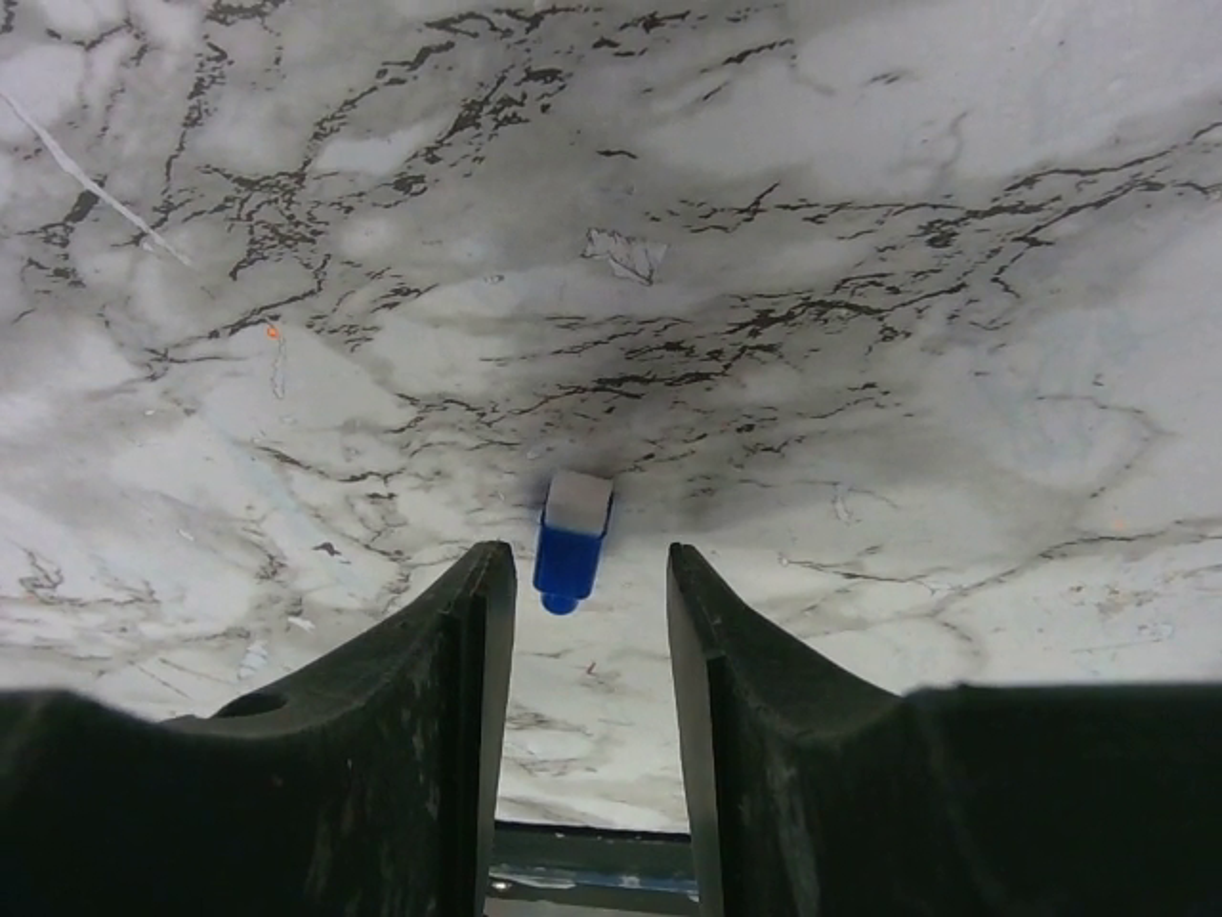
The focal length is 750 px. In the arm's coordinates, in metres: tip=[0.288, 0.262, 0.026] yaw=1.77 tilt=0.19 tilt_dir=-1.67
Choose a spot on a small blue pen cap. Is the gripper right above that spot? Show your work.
Small blue pen cap: pixel (571, 541)
Where the gripper would land: (589, 552)
Offset right in the image ≈ -0.004 m
Offset up in the image ≈ 0.002 m
Image right, in the arm's axes = (cos(yaw), sin(yaw)) = (cos(1.77), sin(1.77)) = (-0.198, 0.980)
Image up, in the arm's axes = (-sin(yaw), cos(yaw)) = (-0.980, -0.198)
Move = offset right × image right + offset up × image up = -0.004 × (-0.198, 0.980) + 0.002 × (-0.980, -0.198) = (-0.001, -0.004) m
Goal = tip + move = (0.288, 0.262) + (-0.001, -0.004) = (0.287, 0.258) m
Distance to move = √((-0.001)² + (-0.004)²) = 0.004 m
Lined up (within 0.02 m)? 0.004 < 0.02, so yes
